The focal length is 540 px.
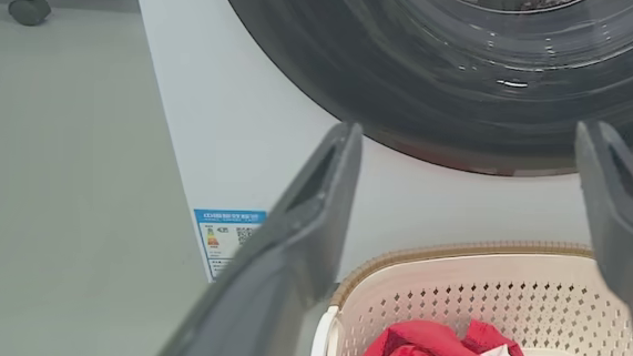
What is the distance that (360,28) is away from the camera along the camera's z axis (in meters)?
0.406

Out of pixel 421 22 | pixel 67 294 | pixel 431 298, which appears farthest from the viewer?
pixel 67 294

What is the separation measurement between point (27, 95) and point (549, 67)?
88.1cm

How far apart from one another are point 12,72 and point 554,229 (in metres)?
0.950

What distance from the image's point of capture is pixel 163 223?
0.775 meters

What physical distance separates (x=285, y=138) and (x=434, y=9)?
17.6cm

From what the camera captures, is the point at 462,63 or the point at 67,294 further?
the point at 67,294

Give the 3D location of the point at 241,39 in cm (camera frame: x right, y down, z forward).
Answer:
(-5.7, -10.9, 44.5)

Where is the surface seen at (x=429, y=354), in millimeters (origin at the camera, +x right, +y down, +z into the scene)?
(97, 152, 473)

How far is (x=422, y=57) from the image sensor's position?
41.7 cm

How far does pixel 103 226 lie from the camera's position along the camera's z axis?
777 millimetres

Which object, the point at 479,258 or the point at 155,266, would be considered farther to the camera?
the point at 155,266

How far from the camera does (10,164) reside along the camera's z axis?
873 mm

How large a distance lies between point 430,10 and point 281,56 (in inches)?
4.74

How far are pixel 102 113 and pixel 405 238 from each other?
1.970ft

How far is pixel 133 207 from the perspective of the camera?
2.622 ft

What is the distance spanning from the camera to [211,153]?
527 millimetres

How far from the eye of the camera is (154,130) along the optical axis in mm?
921

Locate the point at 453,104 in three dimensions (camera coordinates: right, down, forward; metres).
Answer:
(0.110, -0.058, 0.426)

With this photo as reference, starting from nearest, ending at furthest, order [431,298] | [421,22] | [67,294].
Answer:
[421,22]
[431,298]
[67,294]

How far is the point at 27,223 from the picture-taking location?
78.6cm

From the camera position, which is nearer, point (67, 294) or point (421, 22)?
point (421, 22)

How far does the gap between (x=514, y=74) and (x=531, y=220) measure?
191mm
